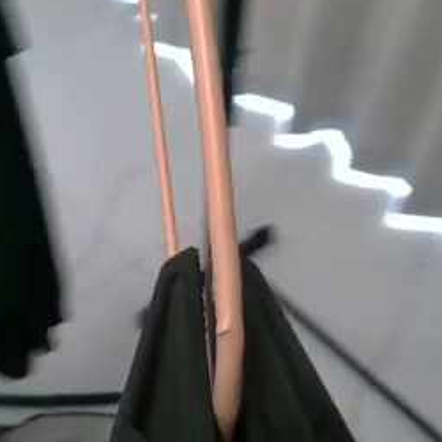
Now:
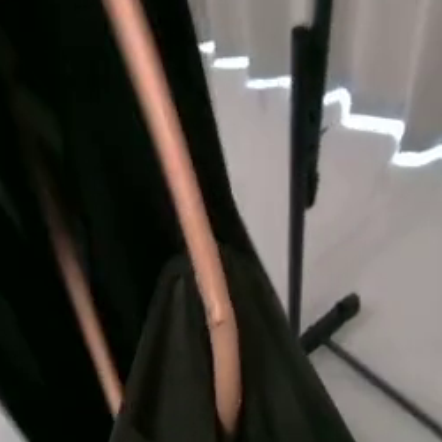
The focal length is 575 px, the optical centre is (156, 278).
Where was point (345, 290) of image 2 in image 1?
[263, 224]
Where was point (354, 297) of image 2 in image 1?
[270, 229]
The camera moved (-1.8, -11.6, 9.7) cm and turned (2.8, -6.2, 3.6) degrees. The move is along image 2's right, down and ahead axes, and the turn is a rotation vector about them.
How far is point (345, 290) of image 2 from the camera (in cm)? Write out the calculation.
Match in image 1: (263, 224)
Lens distortion: small
Without the rotation = (263, 224) rotated by (-2.8, 6.2, -3.6) degrees = (326, 242)
Shift in y = 242 - 290 = -48 px
Pixels from centre = 242 - 278 = -36 px
Depth = (focal length * move down - pixels from centre * move ahead) / shift = (575 * (-11.6) - (-36) * 9.7) / (-48) = (-6670 - (-349.2)) / (-48) = -6320.8 / (-48) = 131.7 cm
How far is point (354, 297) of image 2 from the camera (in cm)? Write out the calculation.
Match in image 1: (270, 229)
Lens distortion: small
Without the rotation = (270, 229) rotated by (-2.8, 6.2, -3.6) degrees = (333, 247)
Shift in y = 247 - 297 = -50 px
Pixels from centre = 247 - 278 = -31 px
Depth = (focal length * move down - pixels from centre * move ahead) / shift = (575 * (-11.6) - (-31) * 9.7) / (-50) = (-6670 - (-300.7)) / (-50) = -6369.3 / (-50) = 127.4 cm
